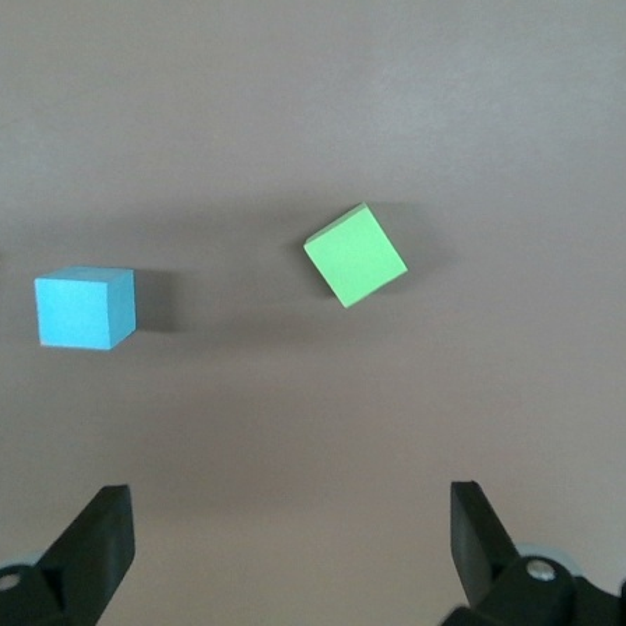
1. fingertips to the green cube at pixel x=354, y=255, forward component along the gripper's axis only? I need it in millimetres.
about 271 mm
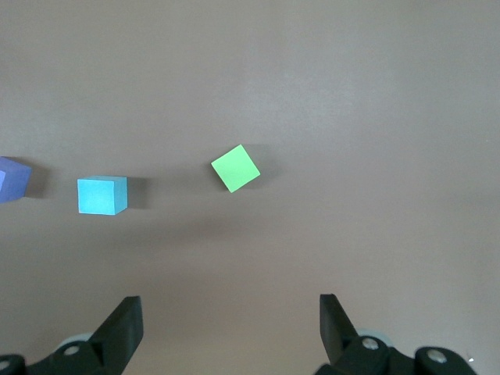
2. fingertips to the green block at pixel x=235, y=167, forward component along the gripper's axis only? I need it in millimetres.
about 344 mm
